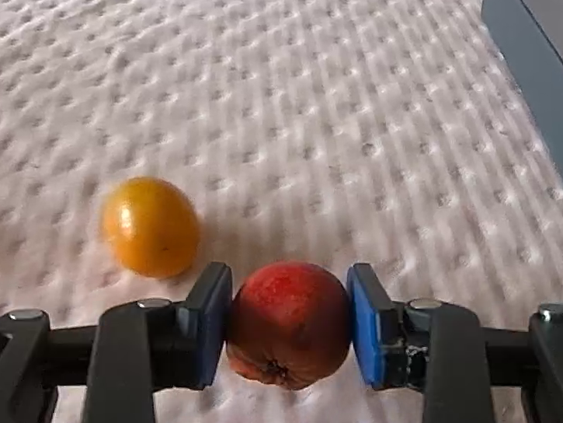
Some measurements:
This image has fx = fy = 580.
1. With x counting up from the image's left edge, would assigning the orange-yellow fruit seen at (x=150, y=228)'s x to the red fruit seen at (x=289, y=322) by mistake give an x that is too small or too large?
Too small.
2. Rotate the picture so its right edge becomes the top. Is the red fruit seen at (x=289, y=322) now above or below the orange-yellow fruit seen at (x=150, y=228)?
Above.
